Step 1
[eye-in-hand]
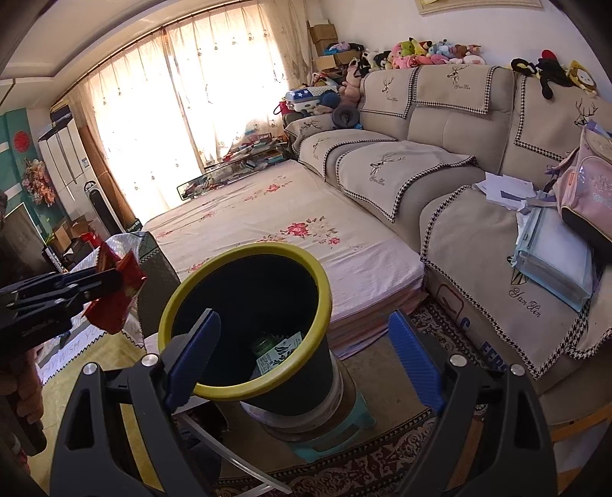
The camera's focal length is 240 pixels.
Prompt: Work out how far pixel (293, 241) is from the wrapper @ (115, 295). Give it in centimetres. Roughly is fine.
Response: 104

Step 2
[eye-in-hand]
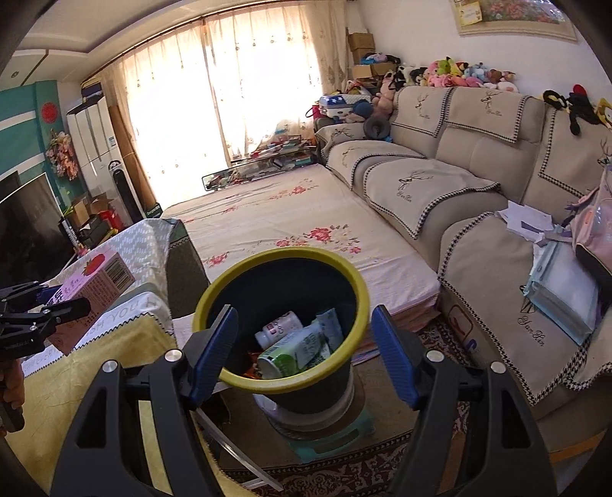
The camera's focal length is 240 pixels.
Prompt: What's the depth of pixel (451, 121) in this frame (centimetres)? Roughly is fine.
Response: 112

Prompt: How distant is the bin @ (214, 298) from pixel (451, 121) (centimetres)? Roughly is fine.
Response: 161

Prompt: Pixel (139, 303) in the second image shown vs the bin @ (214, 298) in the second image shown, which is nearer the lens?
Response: pixel (139, 303) in the second image shown

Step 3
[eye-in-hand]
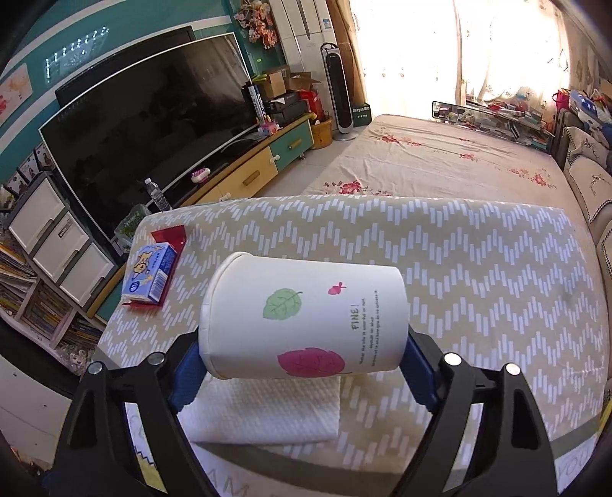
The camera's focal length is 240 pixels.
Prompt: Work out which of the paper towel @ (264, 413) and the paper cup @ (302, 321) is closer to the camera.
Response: paper cup

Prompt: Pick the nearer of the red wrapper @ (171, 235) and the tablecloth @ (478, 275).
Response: tablecloth

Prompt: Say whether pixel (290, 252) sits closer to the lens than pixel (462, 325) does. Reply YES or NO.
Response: NO

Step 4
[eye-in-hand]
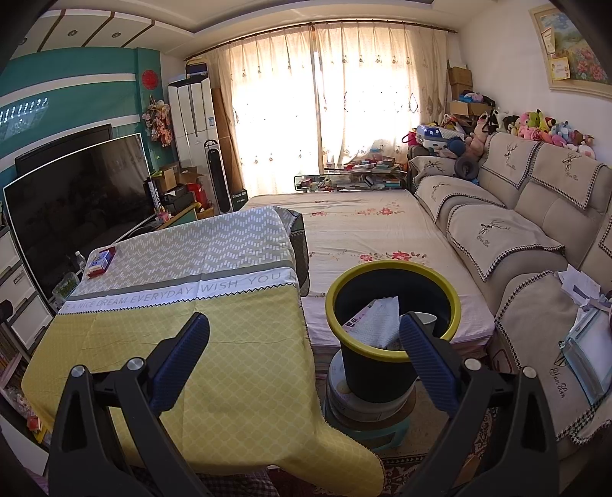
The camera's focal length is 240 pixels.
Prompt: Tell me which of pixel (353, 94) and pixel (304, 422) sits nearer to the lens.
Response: pixel (304, 422)

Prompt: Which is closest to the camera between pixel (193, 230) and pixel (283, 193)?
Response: pixel (193, 230)

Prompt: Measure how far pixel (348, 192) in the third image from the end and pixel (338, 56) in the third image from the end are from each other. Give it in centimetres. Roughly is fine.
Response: 187

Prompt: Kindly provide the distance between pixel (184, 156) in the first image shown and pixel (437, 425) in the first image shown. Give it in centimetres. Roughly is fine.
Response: 292

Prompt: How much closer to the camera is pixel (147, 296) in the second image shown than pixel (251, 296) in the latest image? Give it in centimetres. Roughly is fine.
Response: 7

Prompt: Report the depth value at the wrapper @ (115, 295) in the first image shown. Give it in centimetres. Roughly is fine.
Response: 14

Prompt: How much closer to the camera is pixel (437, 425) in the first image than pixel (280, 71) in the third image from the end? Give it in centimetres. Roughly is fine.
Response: 204

